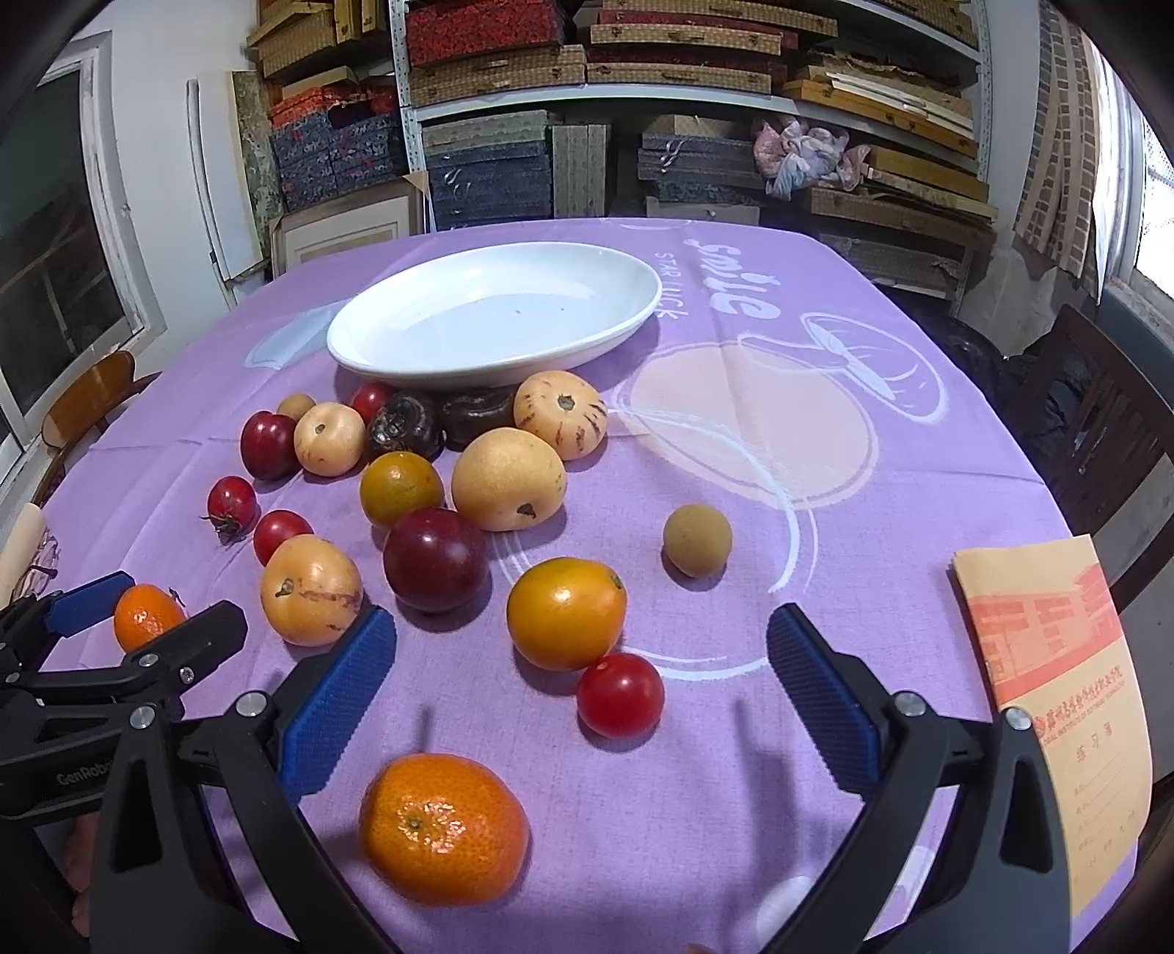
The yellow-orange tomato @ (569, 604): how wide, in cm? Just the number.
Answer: 3.8
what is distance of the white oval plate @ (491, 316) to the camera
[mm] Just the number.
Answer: 345
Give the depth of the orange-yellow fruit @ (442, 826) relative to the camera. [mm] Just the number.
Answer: 82
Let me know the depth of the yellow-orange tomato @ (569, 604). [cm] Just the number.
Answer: 13.5
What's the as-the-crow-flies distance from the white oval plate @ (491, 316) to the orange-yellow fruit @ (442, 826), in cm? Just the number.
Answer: 34.5
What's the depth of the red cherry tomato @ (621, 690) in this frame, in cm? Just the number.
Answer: 12.4
